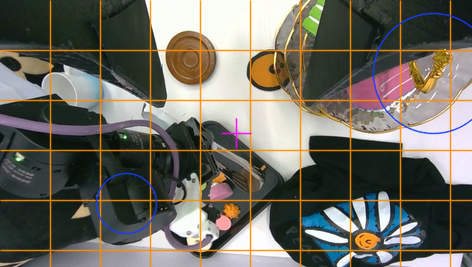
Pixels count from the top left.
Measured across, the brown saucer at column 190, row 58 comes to 4.3 inches.
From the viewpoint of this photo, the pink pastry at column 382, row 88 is 8.4 inches away.
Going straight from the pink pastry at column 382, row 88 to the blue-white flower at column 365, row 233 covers 13.8 inches.
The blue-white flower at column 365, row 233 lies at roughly 17.7 inches from the camera.
